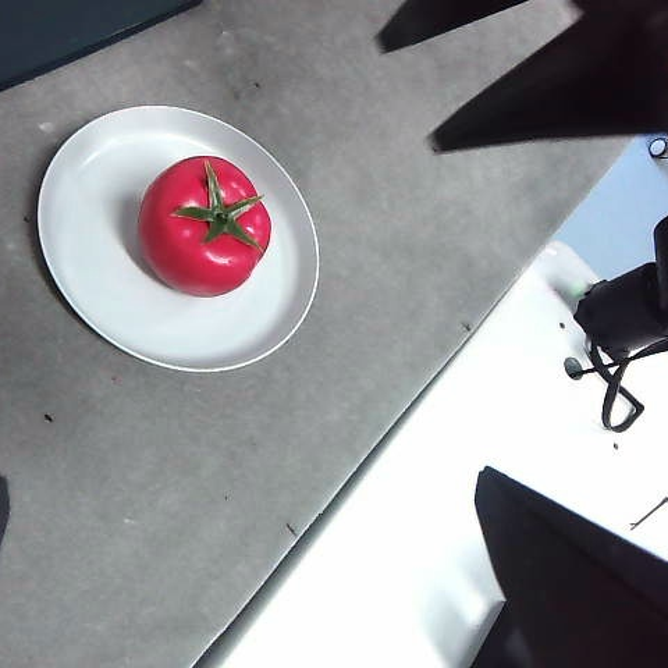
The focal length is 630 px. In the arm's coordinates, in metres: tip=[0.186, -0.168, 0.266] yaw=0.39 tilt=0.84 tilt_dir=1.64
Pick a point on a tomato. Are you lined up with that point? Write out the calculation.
Tomato: at (203, 230)
Going straight down, the gripper lands at: (94, 577)
Error right in the picture: about 0.038 m
Error up in the picture: about 0.183 m
Picture right, in the arm's axes = (cos(yaw), sin(yaw)) = (cos(0.39), sin(0.39)) = (0.925, 0.380)
Picture up, in the arm's axes = (-sin(yaw), cos(yaw)) = (-0.380, 0.925)
Move = error right * picture right + error up * picture up = 0.038 * (0.925, 0.380) + 0.183 * (-0.380, 0.925) = (-0.034, 0.184) m
Goal = tip + move = (0.186, -0.168) + (-0.034, 0.184) = (0.152, 0.016) m
Distance to move = sqrt((-0.034)^2 + 0.184^2) = 0.187 m
Lined up (within 0.02 m)? 0.187 >= 0.02, so no
